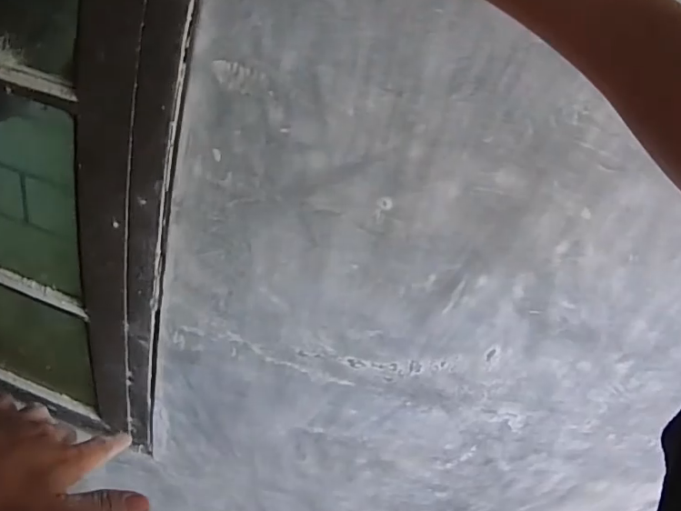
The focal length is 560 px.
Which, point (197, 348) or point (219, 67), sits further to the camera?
point (197, 348)

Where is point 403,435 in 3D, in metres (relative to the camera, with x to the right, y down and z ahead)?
(0.093, 0.271, 0.806)

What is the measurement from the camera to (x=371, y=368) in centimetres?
69.3

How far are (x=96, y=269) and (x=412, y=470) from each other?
1.965ft

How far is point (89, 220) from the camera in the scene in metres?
0.59

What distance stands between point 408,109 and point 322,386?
431 mm

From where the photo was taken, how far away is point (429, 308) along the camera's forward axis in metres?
0.60

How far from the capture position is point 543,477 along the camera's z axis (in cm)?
88.2

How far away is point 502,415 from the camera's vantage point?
0.74 metres

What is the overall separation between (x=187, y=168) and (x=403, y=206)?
8.16 inches

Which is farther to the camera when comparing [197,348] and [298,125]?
[197,348]

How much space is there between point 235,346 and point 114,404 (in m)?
0.36

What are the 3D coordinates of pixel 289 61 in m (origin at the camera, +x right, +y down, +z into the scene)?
(-0.041, -0.154, 0.424)

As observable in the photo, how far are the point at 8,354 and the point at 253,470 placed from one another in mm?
515

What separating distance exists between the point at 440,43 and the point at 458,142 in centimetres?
9.0

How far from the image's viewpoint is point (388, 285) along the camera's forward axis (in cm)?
58.2

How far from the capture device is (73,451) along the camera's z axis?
31.2cm

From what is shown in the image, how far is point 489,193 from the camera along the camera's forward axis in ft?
1.58

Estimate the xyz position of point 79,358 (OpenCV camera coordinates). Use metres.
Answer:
(-0.421, 0.172, 0.825)

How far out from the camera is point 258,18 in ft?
1.32
